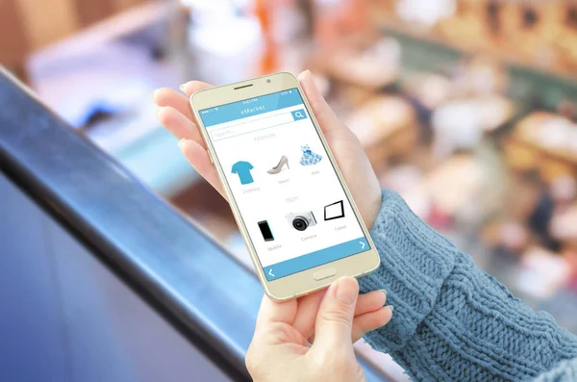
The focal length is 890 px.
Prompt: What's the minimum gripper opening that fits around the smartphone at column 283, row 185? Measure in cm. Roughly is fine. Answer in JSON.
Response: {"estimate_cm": 8}

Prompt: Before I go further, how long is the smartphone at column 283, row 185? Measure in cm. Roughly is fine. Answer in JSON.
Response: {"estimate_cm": 15}

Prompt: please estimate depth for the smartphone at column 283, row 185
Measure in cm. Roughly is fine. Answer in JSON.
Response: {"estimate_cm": 61}

